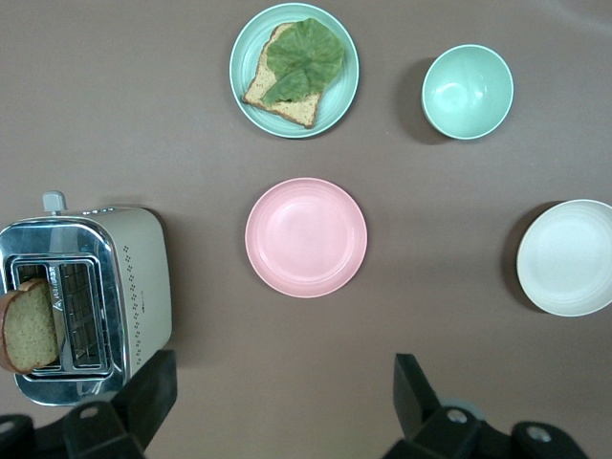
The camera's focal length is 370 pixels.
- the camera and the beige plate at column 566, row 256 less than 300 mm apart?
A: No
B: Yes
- A: No
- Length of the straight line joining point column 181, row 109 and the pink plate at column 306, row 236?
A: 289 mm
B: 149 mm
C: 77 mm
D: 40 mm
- A: 289 mm
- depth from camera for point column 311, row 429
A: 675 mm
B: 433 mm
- A: 675 mm
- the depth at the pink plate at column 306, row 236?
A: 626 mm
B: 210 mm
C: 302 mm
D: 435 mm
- A: 626 mm
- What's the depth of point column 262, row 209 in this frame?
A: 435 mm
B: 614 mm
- B: 614 mm
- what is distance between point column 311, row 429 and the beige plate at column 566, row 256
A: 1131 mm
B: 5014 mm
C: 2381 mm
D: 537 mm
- D: 537 mm
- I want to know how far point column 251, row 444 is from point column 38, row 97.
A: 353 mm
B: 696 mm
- B: 696 mm
